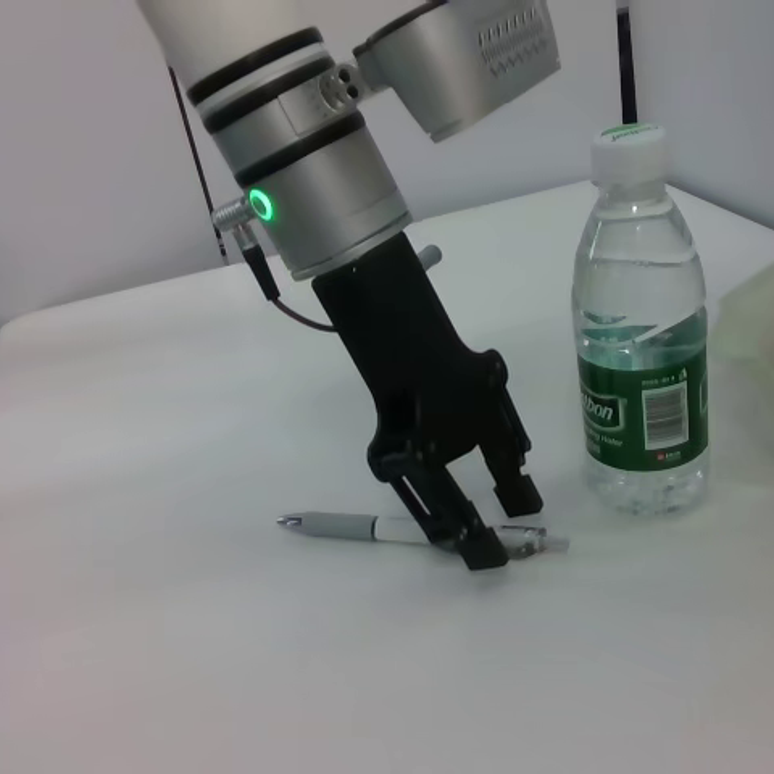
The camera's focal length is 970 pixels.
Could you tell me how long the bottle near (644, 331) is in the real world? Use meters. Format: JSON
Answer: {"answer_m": 0.177}
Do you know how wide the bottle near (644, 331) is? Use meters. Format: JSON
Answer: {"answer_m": 0.058}
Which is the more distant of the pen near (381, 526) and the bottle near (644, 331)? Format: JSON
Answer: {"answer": "pen"}
